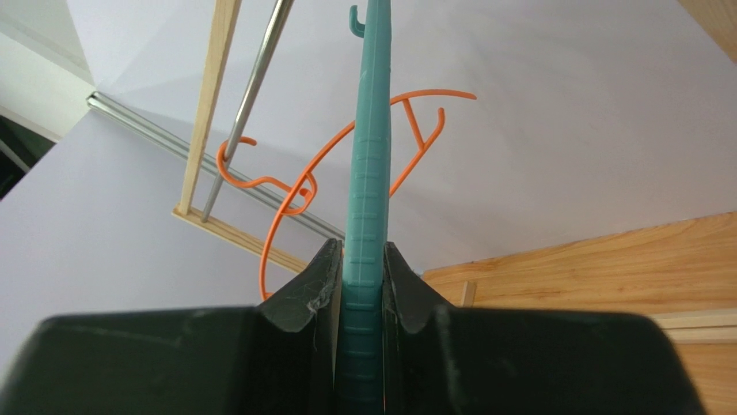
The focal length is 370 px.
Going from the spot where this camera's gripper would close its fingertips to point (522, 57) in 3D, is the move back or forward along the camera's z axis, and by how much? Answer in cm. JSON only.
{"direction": "forward", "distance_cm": 25.4}

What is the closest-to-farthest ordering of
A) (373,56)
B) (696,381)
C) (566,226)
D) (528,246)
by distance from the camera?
(373,56) < (696,381) < (566,226) < (528,246)

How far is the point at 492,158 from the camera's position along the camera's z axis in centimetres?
55.5

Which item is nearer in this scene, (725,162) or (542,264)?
(725,162)

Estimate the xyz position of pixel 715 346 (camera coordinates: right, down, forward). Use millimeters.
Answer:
(395, 158, 414)

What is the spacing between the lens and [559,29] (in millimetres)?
364

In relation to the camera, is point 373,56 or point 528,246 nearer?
point 373,56

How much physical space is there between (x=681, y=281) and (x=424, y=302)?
0.565 m

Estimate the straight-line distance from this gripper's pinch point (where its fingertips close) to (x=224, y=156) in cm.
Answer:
30.5

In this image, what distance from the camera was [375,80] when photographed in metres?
0.135

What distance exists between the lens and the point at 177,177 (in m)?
0.882

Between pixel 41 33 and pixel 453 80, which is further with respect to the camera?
pixel 41 33

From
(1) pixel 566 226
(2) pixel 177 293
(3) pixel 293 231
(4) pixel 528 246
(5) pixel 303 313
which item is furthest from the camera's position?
(3) pixel 293 231

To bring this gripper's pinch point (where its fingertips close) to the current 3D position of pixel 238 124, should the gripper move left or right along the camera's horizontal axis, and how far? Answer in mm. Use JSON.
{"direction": "left", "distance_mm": 117}

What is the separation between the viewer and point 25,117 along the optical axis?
1.431 metres

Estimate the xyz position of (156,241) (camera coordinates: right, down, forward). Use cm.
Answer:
(-46.7, 7.9, 83.0)

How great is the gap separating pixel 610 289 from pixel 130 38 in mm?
869

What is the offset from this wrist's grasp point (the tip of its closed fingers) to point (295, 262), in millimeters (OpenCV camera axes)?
(-117, 80, 493)

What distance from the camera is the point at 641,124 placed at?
414 mm

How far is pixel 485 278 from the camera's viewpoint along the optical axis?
0.816 m

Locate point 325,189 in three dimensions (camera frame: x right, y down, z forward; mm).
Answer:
(-87, -37, 838)

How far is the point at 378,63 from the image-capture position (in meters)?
0.139

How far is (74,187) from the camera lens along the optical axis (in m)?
0.780

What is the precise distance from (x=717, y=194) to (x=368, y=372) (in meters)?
0.572

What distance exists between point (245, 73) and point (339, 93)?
0.147 meters

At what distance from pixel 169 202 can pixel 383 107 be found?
34.03 inches

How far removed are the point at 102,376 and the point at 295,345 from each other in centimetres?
2.1
